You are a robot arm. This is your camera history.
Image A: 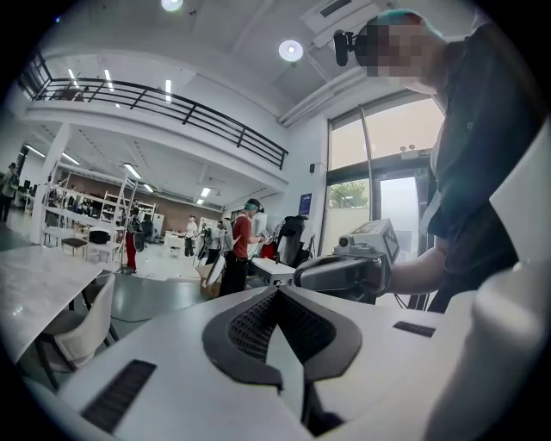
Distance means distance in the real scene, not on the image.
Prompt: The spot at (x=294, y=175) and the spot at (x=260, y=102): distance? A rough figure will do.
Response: 2.5 m

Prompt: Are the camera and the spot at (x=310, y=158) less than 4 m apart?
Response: yes

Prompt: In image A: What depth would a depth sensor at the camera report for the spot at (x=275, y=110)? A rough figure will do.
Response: 3.3 m

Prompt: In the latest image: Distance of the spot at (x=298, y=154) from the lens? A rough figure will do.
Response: 3.2 m

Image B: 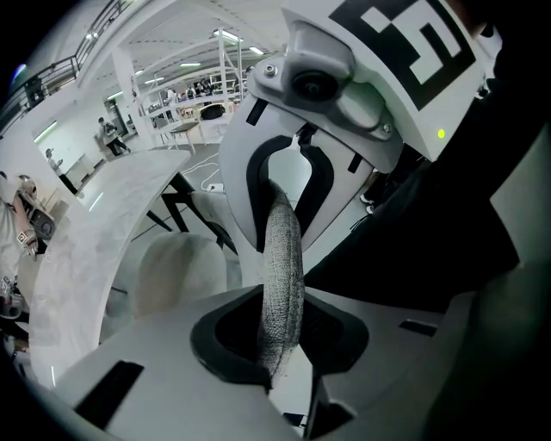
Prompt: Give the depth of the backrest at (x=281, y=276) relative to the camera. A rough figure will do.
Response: 0.1 m

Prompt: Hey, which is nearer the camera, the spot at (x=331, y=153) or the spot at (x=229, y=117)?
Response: the spot at (x=331, y=153)

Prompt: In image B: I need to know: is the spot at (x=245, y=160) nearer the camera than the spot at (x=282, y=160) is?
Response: yes

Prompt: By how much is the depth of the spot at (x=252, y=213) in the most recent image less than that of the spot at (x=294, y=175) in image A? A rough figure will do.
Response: 3.0 m

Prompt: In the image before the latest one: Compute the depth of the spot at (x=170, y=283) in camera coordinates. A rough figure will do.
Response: 1.9 m

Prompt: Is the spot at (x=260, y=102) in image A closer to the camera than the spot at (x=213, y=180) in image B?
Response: no

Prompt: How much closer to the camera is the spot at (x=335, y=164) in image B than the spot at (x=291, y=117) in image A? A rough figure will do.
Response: 3.2 m

